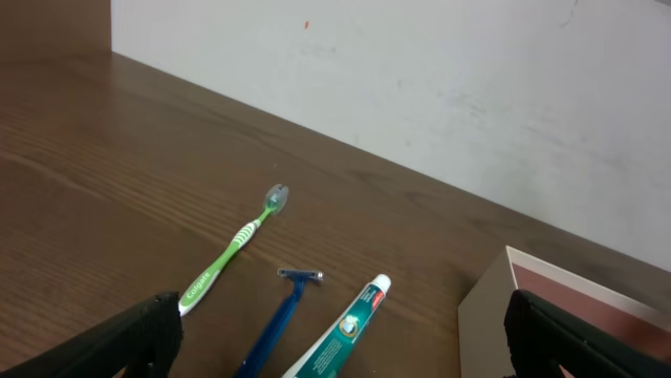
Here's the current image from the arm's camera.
**Question:** Taking image rows numbered from the top, is the row of the blue razor near (299, 276) minus the row of the tube near (322, 358) positive or negative?
**Answer:** negative

**Question:** If an ultrasonic sensor beside the lens pinged both, which echo would return first: the tube near (322, 358) or the green toothbrush near (278, 194)?
**Answer:** the tube

**Question:** If the camera's view of one object were obstructed by the other after lining them up, which would be getting obstructed, the green toothbrush near (278, 194) or the tube near (322, 358)?
**Answer:** the green toothbrush

**Question:** Cutting away the image from the top down, is the blue razor near (299, 276) gone before the tube near (322, 358)?
**Answer:** yes

